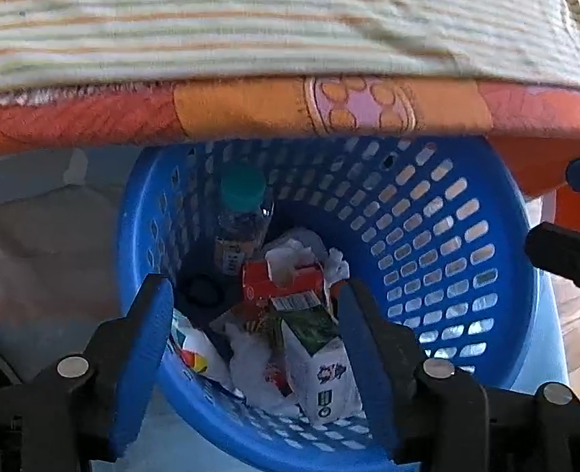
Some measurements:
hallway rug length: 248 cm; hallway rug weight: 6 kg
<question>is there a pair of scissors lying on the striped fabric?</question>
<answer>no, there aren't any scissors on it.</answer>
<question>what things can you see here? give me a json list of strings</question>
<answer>["blue basket", "clear bottle with a teal cap", "crumpled wrappers and packaging", "striped fabric with a patterned border", "black and blue gripper fingers"]</answer>
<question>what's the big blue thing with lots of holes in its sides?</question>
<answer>a plastic basket</answer>
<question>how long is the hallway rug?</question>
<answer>248 cm</answer>
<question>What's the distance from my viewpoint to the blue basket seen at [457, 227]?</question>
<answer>0.309m</answer>
